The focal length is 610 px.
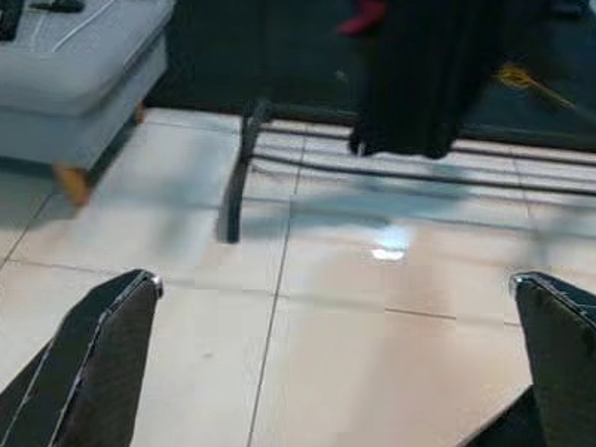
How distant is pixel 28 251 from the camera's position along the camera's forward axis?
1.159 metres

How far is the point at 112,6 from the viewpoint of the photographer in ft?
4.080

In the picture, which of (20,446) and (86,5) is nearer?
(20,446)

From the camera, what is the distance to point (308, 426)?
96.8cm

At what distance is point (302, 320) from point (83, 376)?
1060mm

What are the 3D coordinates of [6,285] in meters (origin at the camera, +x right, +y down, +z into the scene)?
(-0.530, 0.113, 1.092)

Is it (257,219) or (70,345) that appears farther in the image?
(257,219)

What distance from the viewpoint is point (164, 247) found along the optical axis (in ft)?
3.964

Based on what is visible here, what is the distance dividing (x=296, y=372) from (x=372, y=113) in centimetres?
48.9

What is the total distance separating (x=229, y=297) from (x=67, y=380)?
107.9cm

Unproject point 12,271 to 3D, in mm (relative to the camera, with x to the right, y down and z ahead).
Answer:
(-532, 89, 1120)

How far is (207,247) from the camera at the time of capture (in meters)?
1.223

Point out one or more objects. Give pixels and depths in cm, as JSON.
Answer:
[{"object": "grey ottoman", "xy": [37, 54], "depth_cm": 105.6}]

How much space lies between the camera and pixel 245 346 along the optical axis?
1.069 m

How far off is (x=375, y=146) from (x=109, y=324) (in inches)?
43.86

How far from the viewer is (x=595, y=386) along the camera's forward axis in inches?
3.25

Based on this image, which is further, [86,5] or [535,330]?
[86,5]

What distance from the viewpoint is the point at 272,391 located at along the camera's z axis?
100.9cm
